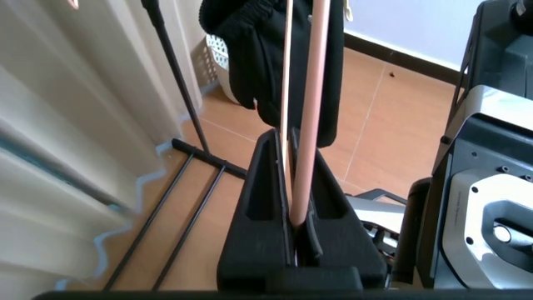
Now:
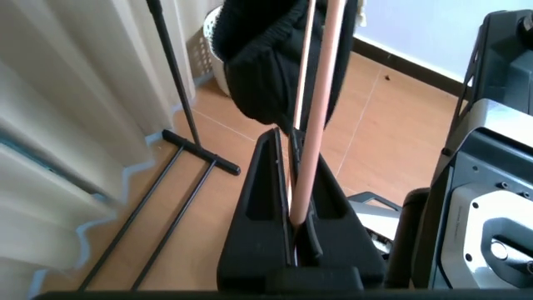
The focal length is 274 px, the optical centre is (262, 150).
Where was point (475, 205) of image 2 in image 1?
[475, 189]
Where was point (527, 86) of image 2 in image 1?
[523, 70]
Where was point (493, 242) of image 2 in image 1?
[495, 225]
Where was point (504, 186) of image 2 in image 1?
[504, 170]
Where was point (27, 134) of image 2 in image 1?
[44, 149]
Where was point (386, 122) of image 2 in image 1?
[393, 118]
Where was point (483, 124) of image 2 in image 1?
[479, 110]
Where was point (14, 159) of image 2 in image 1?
[34, 173]
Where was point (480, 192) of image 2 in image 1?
[479, 176]
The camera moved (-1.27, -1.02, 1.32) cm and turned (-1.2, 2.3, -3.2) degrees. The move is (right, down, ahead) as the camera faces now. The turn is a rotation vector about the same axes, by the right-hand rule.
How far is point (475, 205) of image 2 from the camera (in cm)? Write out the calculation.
Match in image 1: (475, 189)
Lens distortion: small
With the camera's turn undone = (475, 189) rotated by (1.2, -2.3, 3.2) degrees = (455, 193)
Shift in x = 455 − 475 = -20 px
Pixels from centre = 455 − 262 = 193 px
Depth = (focal length × move right − pixels from centre × move ahead) / shift = (274 × (-1.27) − 193 × 1.32) / (-20) = (-347.98 − 254.76) / (-20) = -602.74 / (-20) = 30.1 cm
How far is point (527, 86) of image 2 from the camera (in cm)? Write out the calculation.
Match in image 1: (523, 70)
Lens distortion: small
With the camera's turn undone = (523, 70) rotated by (1.2, -2.3, 3.2) degrees = (508, 81)
Shift in x = 508 − 527 = -19 px
Pixels from centre = 508 − 262 = 246 px
Depth = (focal length × move right − pixels from centre × move ahead) / shift = (274 × (-1.27) − 246 × 1.32) / (-19) = (-347.98 − 324.72) / (-19) = -672.7 / (-19) = 35.4 cm
